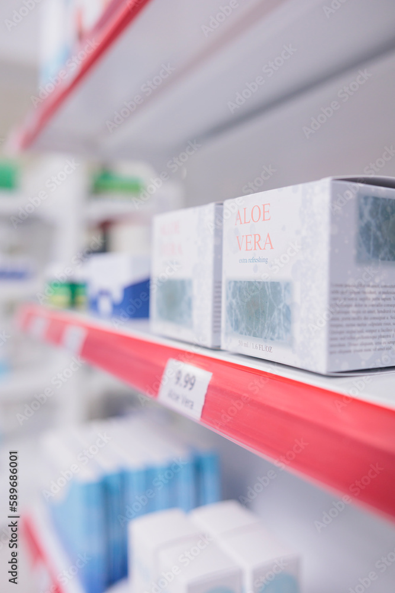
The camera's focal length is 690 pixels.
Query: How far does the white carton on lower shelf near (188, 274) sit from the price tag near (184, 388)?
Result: about 84 millimetres
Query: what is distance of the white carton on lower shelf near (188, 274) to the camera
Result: about 435 millimetres
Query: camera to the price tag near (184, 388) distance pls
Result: about 381 millimetres
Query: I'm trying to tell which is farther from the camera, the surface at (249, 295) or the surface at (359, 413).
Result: the surface at (249, 295)
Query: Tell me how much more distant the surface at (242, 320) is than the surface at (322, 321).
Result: about 55 millimetres
